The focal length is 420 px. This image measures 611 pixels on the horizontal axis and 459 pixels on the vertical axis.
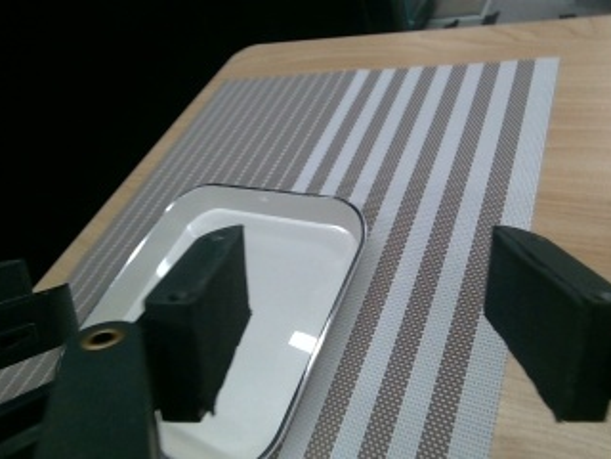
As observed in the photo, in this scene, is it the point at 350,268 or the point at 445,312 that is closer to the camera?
the point at 445,312

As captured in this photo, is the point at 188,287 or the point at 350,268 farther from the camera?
the point at 350,268

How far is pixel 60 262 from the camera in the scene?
0.334 metres

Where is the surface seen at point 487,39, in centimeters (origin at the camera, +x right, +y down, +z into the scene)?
(14.0, -14.6, 30.8)

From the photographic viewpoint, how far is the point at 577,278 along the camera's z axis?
7.0 centimetres

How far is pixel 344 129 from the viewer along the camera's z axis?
0.304 m

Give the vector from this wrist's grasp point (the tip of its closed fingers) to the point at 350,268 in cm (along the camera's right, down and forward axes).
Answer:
(0.7, 1.4, 10.3)

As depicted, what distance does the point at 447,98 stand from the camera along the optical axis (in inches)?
11.12

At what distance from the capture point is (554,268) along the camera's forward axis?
75 millimetres

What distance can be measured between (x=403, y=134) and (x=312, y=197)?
80mm

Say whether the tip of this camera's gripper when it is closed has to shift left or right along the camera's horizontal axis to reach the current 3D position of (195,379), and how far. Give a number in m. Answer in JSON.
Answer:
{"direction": "left", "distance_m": 0.035}

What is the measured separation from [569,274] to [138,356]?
7.4 centimetres

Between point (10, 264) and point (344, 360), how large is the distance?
18.1 cm

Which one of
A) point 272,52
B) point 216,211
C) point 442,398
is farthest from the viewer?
point 272,52

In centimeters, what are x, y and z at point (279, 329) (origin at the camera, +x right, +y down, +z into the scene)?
(-1.3, 5.3, 22.1)

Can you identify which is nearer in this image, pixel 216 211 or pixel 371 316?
pixel 371 316

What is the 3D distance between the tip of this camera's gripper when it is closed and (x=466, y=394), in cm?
9.7

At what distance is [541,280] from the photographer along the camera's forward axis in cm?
7.6

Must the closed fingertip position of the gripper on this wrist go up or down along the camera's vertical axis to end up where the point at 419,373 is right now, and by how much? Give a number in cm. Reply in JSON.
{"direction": "down", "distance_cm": 5.7}

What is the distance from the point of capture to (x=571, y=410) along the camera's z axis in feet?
0.229

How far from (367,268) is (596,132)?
5.87 inches

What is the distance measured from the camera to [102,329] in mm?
70

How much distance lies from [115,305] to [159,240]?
4.9 centimetres

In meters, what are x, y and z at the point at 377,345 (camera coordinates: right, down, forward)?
(0.034, 0.055, 0.195)

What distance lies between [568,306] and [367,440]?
0.423 feet

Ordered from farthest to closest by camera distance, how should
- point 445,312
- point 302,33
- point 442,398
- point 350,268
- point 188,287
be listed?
point 302,33
point 350,268
point 445,312
point 442,398
point 188,287

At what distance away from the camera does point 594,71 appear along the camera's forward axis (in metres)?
0.248
